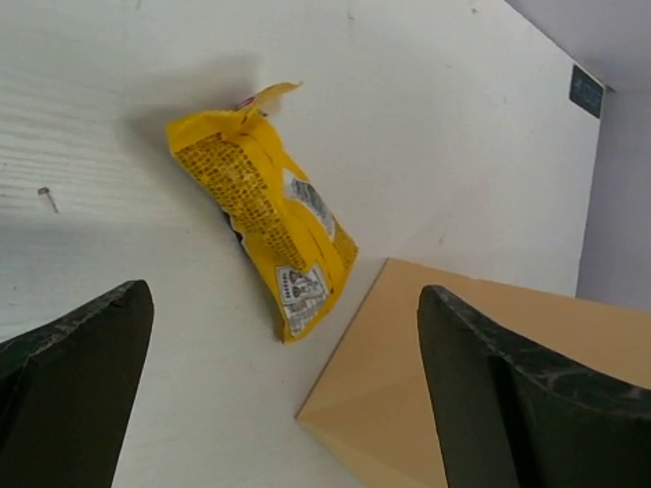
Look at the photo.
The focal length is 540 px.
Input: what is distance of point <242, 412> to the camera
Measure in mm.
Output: 259
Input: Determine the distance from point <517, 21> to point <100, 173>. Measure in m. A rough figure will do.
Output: 0.36
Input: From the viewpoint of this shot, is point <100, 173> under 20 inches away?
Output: Yes.
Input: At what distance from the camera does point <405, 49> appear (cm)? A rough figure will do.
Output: 32
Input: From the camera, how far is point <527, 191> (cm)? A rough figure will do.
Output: 49
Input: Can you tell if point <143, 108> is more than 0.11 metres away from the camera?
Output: Yes.
